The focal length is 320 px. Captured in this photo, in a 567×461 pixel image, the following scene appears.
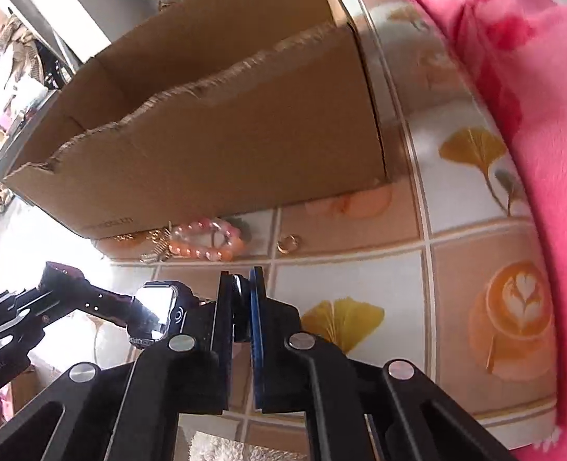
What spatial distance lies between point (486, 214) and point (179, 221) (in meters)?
0.21

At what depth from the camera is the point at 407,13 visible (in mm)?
262

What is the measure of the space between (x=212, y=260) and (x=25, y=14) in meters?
2.02

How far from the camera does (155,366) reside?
0.07 m

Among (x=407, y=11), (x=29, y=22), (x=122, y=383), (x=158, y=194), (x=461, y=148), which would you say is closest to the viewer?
(x=122, y=383)

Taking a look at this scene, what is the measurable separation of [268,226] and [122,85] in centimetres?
32.7

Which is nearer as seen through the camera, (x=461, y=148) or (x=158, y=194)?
(x=461, y=148)

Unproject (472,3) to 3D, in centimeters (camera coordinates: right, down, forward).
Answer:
(19.1, -20.3, 20.8)

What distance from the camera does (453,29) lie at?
0.24 meters

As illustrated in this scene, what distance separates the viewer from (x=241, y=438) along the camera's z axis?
0.476 feet

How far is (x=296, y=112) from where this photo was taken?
143 millimetres

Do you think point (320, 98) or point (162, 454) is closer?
point (162, 454)

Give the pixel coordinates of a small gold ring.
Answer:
(287, 245)

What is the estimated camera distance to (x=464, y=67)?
207mm

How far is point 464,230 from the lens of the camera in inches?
6.03

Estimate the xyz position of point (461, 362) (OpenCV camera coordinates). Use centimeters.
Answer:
(8.4, 6.2, 12.4)

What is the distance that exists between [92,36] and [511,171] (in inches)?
77.04

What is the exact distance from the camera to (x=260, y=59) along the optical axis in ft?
0.39
